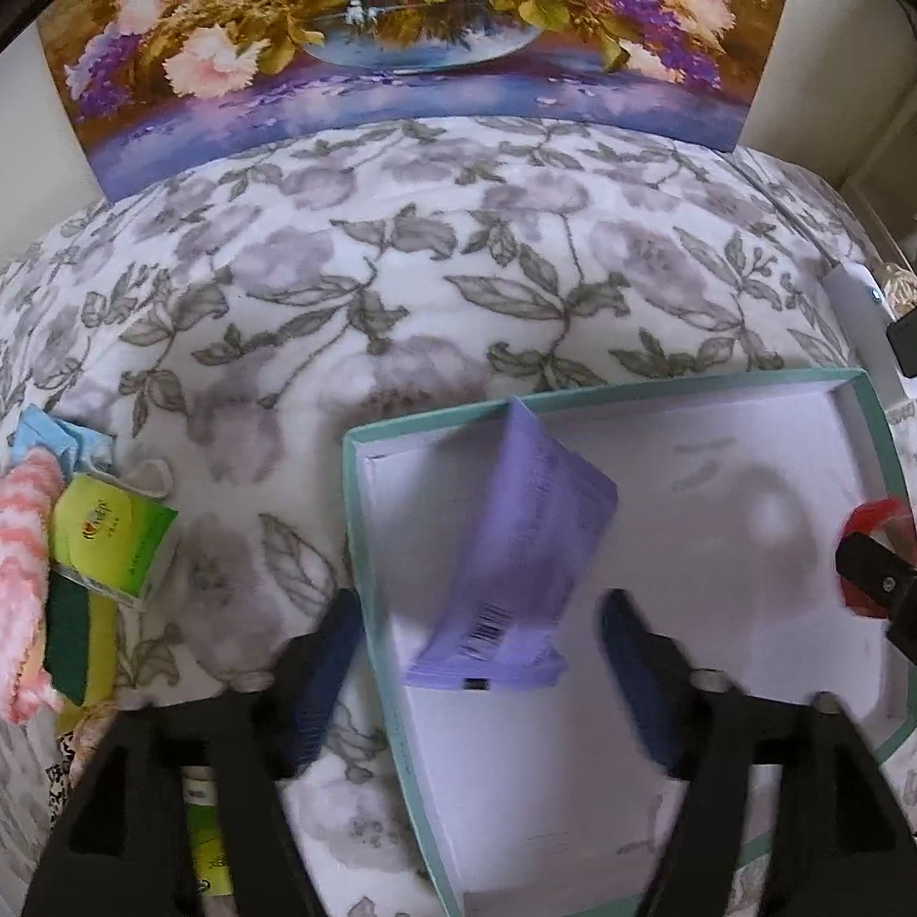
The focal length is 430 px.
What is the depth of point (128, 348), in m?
0.18
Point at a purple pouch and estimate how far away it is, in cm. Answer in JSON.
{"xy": [548, 511], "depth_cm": 14.1}
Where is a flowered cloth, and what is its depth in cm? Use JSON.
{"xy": [269, 300], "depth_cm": 19.9}
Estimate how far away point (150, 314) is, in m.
0.18
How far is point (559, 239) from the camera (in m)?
0.21
